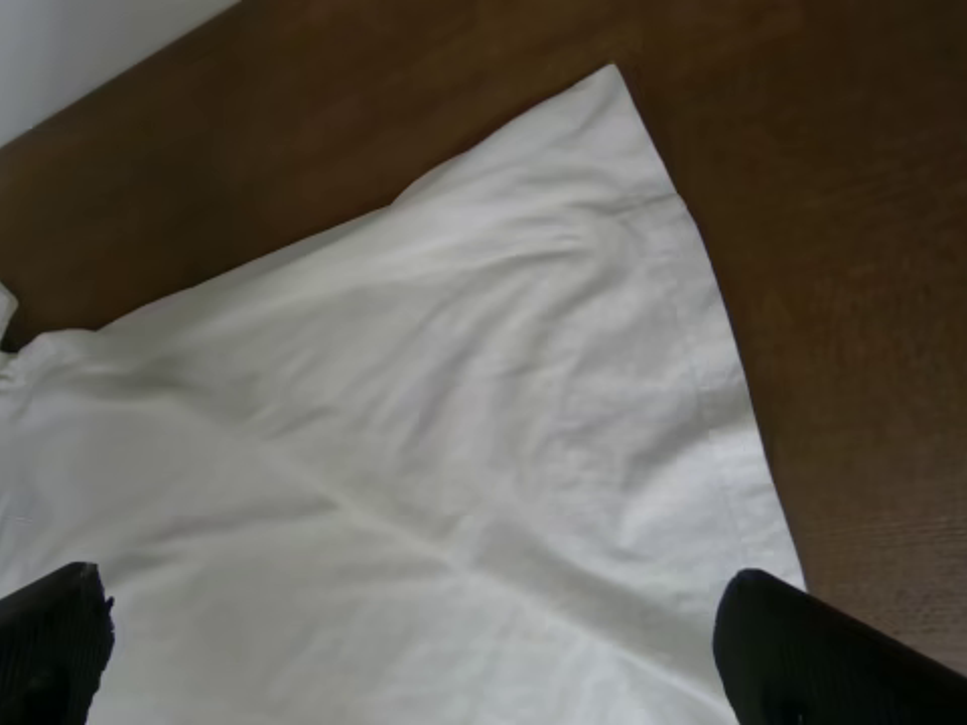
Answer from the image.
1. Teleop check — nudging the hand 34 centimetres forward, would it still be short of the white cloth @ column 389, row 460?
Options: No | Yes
No
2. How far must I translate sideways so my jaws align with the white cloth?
left by 1.4 centimetres
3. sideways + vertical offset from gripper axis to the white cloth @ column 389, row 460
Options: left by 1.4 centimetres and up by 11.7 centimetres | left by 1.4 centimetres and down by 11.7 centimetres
left by 1.4 centimetres and down by 11.7 centimetres
